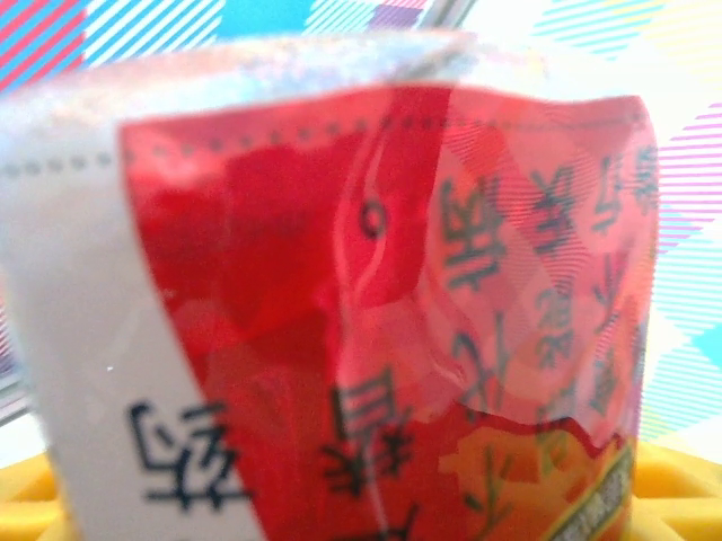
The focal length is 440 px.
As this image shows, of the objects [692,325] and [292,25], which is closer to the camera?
[292,25]

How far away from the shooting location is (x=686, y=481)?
0.209 feet

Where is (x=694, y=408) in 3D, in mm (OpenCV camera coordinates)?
(384, 154, 495)

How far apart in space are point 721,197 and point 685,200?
1.07 inches

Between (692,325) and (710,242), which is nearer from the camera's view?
(710,242)

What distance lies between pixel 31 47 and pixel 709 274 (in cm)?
57.5

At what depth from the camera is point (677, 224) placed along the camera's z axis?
0.441 m

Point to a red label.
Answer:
(372, 316)

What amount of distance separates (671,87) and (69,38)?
1.567 feet

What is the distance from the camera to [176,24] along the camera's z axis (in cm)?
26.6

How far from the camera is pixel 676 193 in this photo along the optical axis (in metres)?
0.432

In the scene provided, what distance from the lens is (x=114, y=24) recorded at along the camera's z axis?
239mm

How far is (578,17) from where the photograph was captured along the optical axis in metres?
0.426

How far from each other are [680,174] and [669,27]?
132 millimetres

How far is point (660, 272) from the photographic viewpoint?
0.465 meters

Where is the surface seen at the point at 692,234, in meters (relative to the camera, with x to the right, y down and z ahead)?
(0.336, -0.037, 0.437)

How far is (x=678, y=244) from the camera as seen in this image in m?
0.446

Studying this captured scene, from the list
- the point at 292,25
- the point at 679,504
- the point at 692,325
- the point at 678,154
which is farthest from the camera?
the point at 692,325
